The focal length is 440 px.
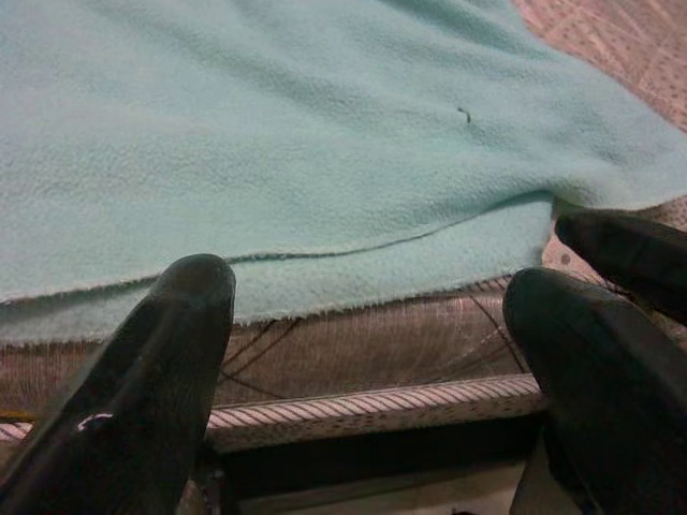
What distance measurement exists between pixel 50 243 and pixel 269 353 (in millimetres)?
92

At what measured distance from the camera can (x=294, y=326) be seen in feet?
0.595

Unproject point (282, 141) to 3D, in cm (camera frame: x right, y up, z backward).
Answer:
(-3.2, 5.9, -21.8)

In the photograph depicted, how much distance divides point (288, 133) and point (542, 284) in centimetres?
16.6

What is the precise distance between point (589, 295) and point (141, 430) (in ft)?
0.247

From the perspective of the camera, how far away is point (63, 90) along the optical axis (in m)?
0.201

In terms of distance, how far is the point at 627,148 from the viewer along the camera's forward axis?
0.275m

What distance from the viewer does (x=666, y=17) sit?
53.8cm

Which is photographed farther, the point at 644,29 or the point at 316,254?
the point at 644,29

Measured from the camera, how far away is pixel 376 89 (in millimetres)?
267

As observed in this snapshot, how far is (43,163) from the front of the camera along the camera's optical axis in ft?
0.572

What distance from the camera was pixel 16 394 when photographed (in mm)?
163

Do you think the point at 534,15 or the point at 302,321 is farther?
the point at 534,15

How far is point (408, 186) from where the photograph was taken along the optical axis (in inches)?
8.59

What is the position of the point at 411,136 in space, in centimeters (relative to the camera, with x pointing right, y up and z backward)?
(3.7, 6.9, -24.7)

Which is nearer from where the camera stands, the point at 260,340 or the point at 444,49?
the point at 260,340

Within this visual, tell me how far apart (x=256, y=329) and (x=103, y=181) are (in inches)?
3.46

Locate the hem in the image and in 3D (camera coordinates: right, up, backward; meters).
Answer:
(354, 247), at (0.003, 0.005, -0.190)
